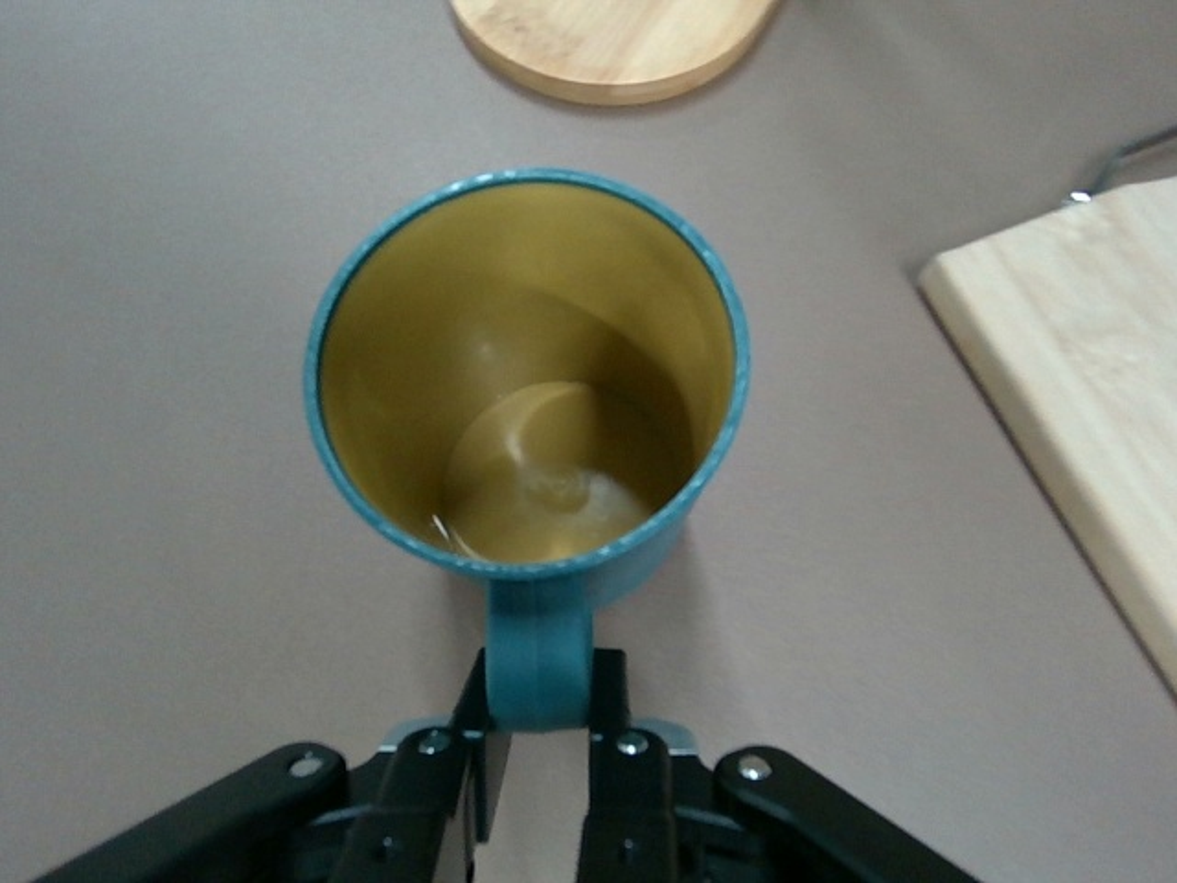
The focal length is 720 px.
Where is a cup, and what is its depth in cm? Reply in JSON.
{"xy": [525, 387], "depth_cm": 22.1}
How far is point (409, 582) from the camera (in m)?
0.221
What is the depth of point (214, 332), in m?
0.249
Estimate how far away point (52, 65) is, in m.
0.288
